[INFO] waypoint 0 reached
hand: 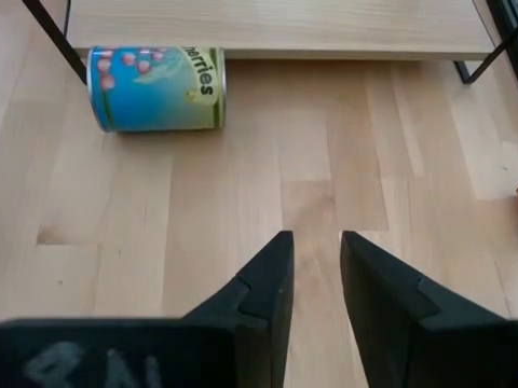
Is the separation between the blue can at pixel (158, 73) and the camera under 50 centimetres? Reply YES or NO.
YES.
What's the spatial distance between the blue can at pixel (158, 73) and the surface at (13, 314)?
Approximately 20 centimetres.
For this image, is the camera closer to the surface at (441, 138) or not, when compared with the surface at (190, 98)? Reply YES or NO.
NO.
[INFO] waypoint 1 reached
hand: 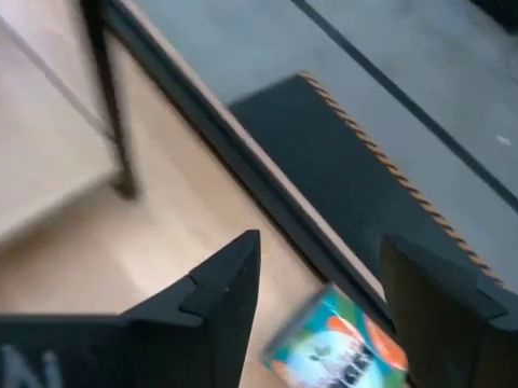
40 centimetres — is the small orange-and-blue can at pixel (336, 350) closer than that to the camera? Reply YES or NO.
YES.
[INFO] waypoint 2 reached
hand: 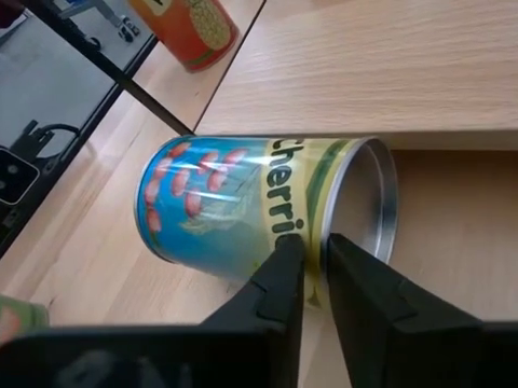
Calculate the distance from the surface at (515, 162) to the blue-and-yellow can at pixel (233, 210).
Approximately 12 centimetres.
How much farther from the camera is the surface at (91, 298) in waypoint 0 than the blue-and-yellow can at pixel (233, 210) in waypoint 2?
15 centimetres.
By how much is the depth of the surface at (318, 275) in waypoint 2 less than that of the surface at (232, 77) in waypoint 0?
25 centimetres.
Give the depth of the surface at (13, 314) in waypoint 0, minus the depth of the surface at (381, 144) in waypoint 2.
13 centimetres.
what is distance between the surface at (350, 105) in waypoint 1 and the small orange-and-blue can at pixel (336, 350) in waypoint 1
Approximately 153 centimetres.
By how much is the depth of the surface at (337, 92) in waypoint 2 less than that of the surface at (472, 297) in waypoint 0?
12 centimetres.
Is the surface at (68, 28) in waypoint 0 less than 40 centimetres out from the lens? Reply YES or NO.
YES.
